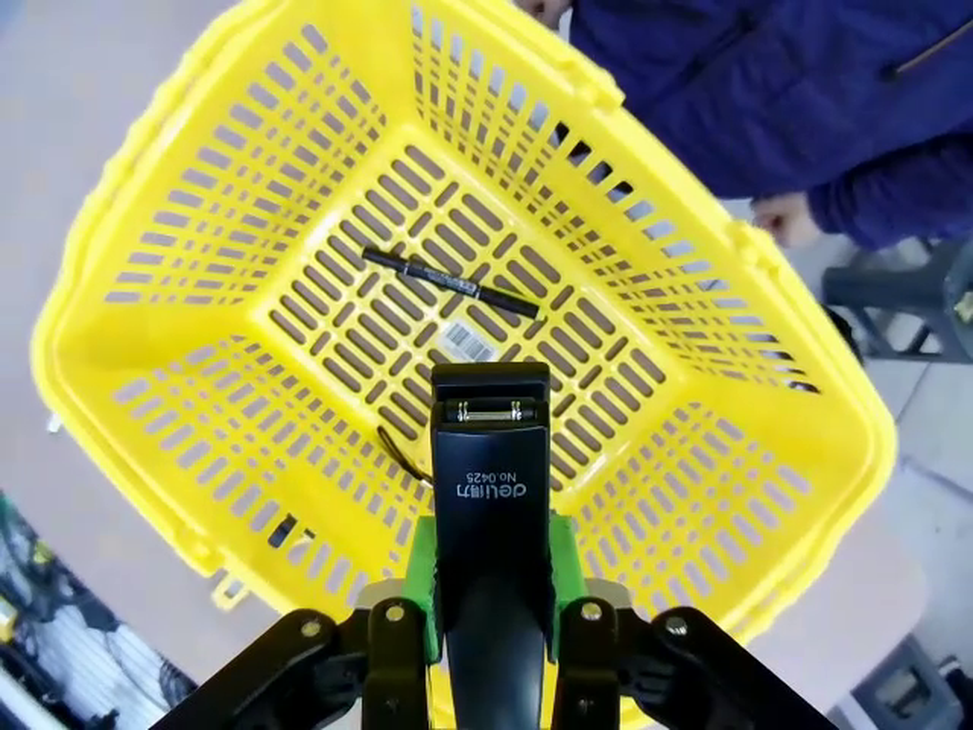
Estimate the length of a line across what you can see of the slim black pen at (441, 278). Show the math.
True size ≈ 12.6 cm
Endpoints: (362, 251), (537, 312)
Size in pixels = sqrt((537 - 362)^2 + (312 - 251)^2) = 185 px
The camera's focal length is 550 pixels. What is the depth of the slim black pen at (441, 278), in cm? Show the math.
Distance from the camera = focal length * true size / size in pixels = 550 * 12.6 / 185 = 37.5 cm
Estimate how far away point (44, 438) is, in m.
0.403
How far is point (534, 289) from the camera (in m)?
0.375
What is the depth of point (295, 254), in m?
0.367
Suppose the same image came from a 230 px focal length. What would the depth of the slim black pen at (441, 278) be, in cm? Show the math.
Distance from the camera = focal length * true size / size in pixels = 230 * 12.6 / 185 = 15.7 cm
